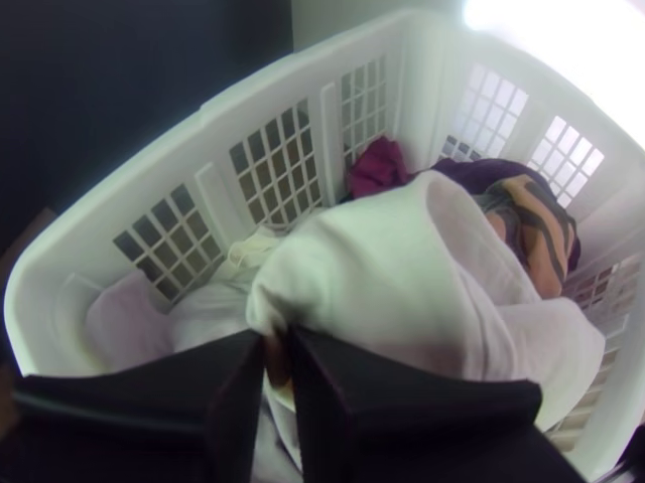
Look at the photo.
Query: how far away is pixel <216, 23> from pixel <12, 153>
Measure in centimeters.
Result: About 61.5cm apart.
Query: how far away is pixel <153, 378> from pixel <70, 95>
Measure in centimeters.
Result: About 83.9cm apart.
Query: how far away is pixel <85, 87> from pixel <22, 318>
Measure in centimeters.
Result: About 68.6cm apart.
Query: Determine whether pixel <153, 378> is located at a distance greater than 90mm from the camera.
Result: No.
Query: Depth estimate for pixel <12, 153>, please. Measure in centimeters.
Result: I'd say 54.2cm.
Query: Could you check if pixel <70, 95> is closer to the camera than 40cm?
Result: No.
